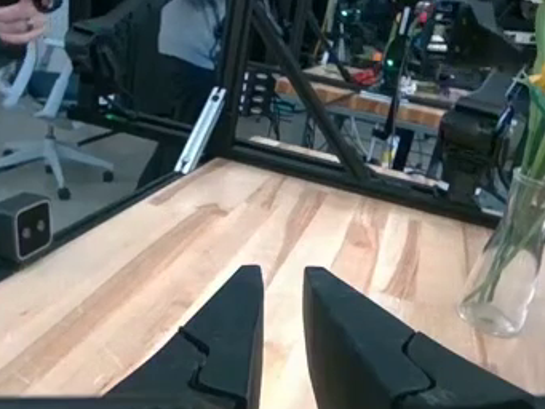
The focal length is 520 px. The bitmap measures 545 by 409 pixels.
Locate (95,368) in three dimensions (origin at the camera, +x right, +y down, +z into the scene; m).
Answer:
(-0.117, 0.108, 0.334)

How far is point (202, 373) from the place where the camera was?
6.2 cm

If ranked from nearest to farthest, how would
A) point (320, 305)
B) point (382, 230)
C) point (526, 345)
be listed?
1. point (320, 305)
2. point (526, 345)
3. point (382, 230)

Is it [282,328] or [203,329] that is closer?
[203,329]

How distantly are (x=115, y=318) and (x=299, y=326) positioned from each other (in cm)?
14.7

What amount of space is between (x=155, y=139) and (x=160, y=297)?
1.519 ft

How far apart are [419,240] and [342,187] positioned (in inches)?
6.59

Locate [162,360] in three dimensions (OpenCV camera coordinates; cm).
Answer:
(-1.4, 2.0, 6.5)

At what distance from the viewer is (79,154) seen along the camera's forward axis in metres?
2.959

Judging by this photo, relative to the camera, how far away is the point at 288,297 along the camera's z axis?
0.463 metres

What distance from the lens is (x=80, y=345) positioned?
0.350 metres

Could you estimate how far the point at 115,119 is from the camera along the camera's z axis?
864mm

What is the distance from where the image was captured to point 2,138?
3.072 metres

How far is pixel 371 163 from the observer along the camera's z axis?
0.826 metres

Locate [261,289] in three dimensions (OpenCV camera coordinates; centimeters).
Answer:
(-0.2, 1.6, 9.5)

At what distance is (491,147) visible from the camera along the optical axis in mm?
692

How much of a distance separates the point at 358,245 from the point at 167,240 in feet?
0.727

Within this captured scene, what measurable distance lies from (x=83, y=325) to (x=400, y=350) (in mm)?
345

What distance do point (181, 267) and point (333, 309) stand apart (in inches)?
15.99

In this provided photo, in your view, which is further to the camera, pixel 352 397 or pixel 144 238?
pixel 144 238

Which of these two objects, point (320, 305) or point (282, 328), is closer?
point (320, 305)

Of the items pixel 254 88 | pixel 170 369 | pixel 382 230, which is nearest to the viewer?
pixel 170 369

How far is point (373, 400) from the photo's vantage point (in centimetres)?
6.9
